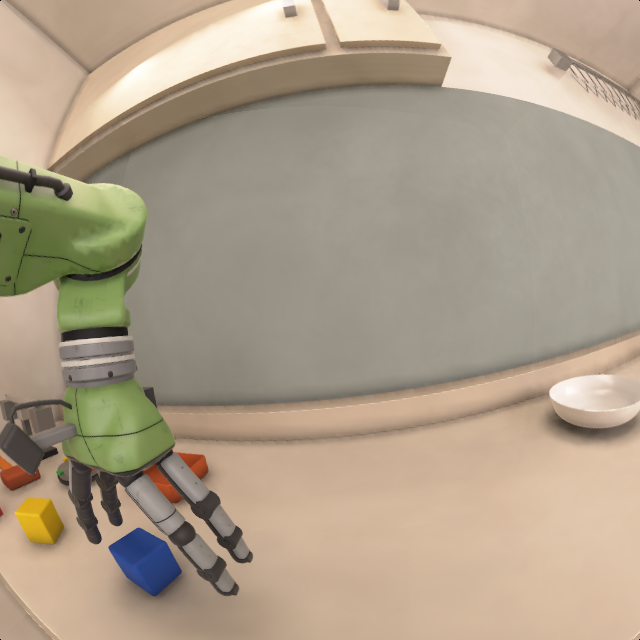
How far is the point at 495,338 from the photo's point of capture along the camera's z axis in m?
0.581

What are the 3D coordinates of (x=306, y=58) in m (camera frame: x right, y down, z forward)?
(-0.037, -0.719, 0.502)

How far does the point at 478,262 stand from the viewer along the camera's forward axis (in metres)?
0.588

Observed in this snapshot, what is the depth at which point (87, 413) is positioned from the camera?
0.115m

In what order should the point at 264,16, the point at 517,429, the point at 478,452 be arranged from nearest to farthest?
the point at 478,452, the point at 517,429, the point at 264,16

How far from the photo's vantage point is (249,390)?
639mm

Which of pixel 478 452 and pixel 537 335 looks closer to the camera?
pixel 478 452

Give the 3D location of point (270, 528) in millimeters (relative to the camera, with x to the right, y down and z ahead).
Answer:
(-61, 257, 263)

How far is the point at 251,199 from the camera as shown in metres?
0.647

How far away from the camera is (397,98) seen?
61.3 cm

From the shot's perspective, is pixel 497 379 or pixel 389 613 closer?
pixel 389 613

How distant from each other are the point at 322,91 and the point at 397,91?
0.235 m

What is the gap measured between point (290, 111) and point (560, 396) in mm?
1011

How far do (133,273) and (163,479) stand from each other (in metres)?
0.401

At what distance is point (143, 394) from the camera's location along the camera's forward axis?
15.3cm

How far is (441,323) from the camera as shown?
1.956ft

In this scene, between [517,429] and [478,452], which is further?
[517,429]

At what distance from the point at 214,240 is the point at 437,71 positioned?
857 mm

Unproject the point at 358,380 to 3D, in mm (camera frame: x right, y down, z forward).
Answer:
(89, 140, 613)

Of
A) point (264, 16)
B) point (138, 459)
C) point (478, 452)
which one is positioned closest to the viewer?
point (138, 459)

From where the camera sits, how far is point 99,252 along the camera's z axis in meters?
0.123

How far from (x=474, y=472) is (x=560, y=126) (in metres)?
1.202

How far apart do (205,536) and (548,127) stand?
1.403 m
